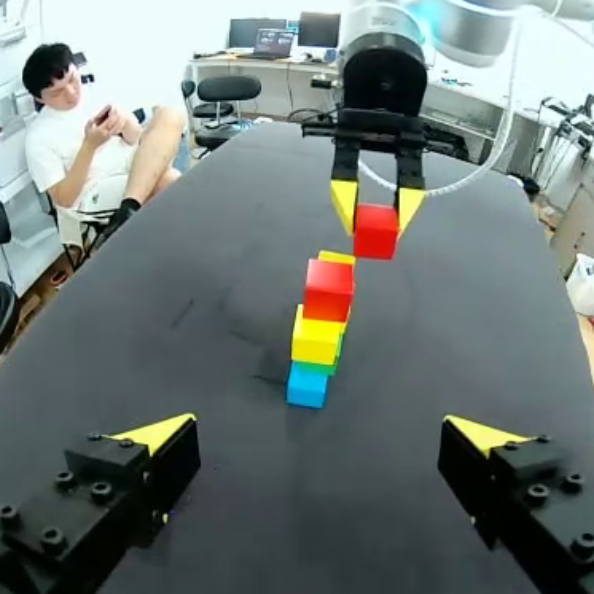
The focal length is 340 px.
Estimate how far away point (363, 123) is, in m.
0.262
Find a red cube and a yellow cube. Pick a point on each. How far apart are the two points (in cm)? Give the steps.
Red cube: pixel (328, 279), depth ≈ 21.8 cm
Yellow cube: pixel (314, 338), depth ≈ 22.1 cm
Offset across the image ≈ 4.0 cm
Depth offset = 22.1 − 21.8 = 0.3 cm
Straight-line distance = √(offset across the image² + depth offset²) = √(4.0² + 0.3²) = 4.0 cm
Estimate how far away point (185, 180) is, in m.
0.532
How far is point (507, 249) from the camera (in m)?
0.480
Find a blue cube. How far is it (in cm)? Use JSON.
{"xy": [308, 386], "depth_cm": 26.0}
